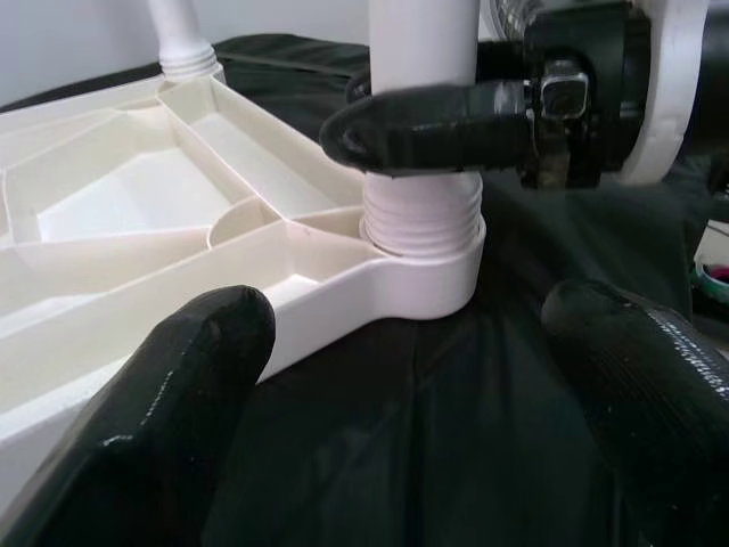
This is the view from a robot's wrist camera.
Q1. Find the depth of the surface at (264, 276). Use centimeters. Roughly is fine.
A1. 19 centimetres

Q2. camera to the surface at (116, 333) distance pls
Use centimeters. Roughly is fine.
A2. 16 centimetres

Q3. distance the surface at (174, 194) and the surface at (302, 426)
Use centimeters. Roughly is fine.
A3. 17 centimetres

